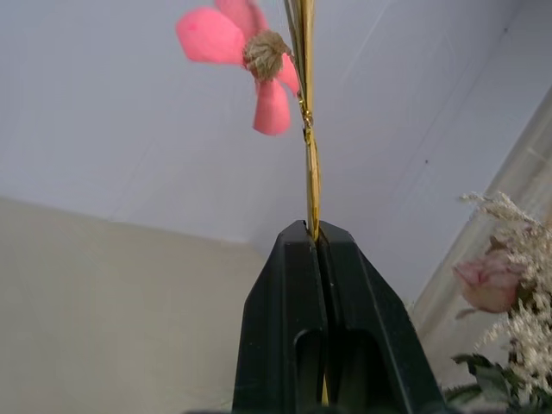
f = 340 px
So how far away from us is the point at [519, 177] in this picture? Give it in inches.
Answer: 43.0 in.
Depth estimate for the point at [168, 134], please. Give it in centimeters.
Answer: 60.2 cm.
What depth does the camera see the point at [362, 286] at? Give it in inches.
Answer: 2.6 in.
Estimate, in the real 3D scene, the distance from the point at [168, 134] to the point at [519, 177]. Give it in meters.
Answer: 1.096 m.
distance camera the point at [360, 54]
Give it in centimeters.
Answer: 80.8 cm.
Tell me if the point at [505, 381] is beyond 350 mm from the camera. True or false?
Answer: False.
